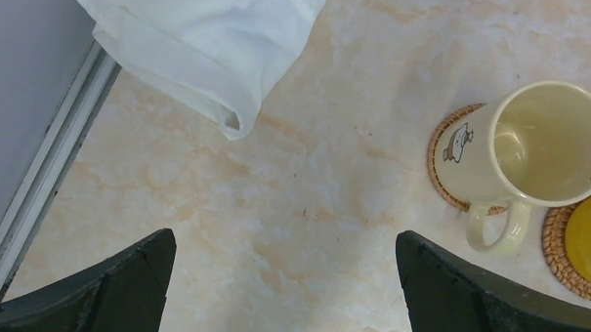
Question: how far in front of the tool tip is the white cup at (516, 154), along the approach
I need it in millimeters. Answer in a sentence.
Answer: The white cup at (516, 154) lies ahead of the gripper tips, along the gripper axis, by 161 millimeters.

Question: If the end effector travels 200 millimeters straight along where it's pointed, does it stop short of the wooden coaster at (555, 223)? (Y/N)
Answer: N

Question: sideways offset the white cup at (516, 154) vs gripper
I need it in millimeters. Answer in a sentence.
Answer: The side-to-side move that centers the gripper on the white cup at (516, 154) is 203 millimeters to the right.

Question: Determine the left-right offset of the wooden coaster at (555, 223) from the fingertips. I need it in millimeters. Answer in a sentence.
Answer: For the fingers to line up with the wooden coaster at (555, 223), the hand should shift 237 millimeters to the right.

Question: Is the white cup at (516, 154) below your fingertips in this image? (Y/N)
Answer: N.

